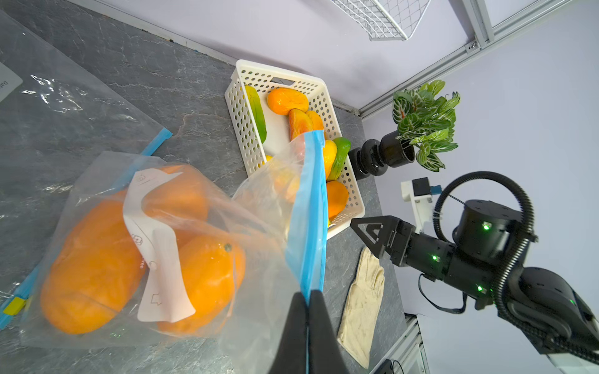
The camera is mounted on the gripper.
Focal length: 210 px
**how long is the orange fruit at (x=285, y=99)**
around 10.2 cm

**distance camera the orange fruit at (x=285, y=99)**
around 48.0 cm

